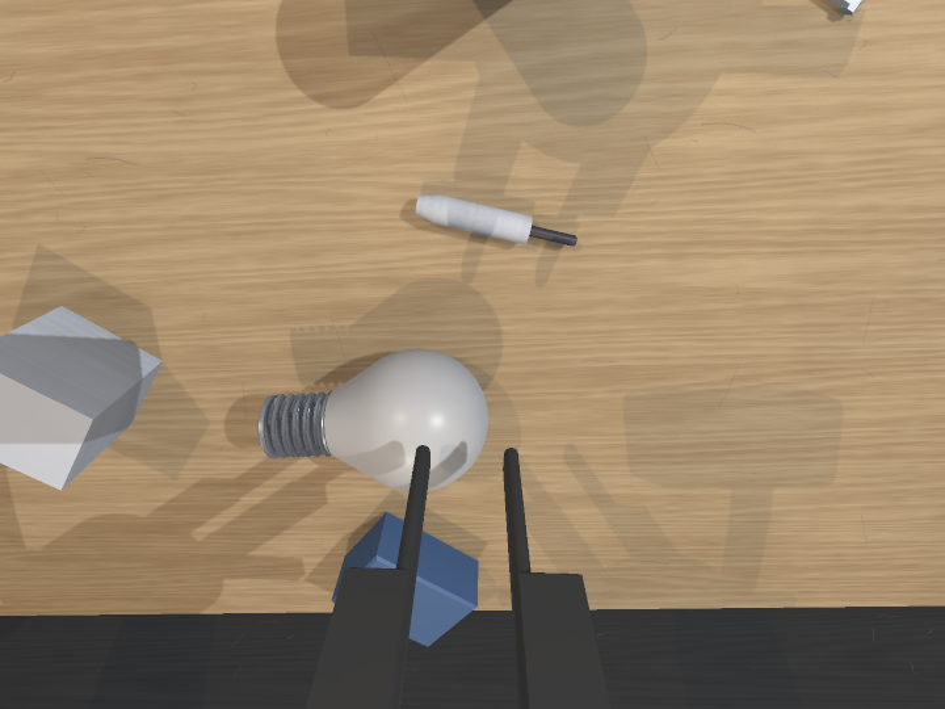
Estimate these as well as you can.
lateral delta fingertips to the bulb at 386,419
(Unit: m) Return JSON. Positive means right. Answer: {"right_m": -0.028}
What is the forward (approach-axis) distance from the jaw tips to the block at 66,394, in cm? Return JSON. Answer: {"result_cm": 2.8}
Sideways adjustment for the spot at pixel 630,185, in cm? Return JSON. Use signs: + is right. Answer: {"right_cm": 5.8}
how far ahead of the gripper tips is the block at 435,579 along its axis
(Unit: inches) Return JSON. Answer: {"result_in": 1.5}
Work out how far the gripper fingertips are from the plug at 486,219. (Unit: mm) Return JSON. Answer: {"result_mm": 82}
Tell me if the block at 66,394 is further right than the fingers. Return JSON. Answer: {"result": false}
